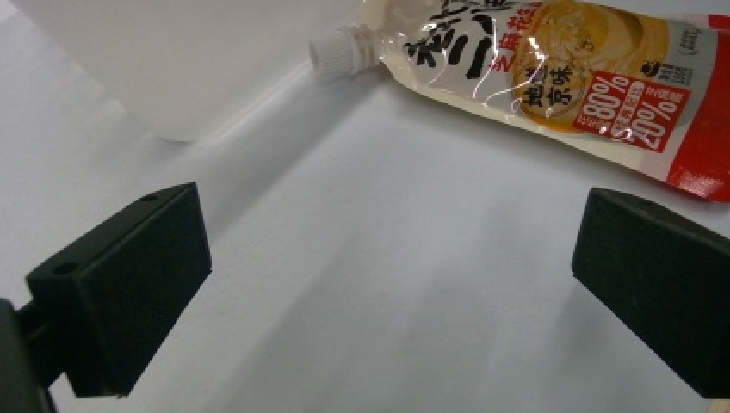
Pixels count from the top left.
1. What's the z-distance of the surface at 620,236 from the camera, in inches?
3.0
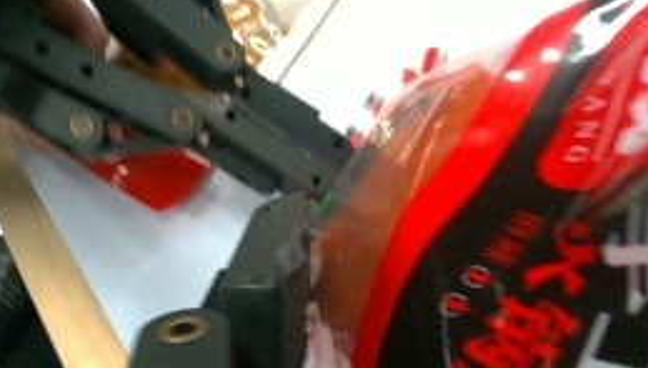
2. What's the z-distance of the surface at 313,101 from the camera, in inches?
7.3
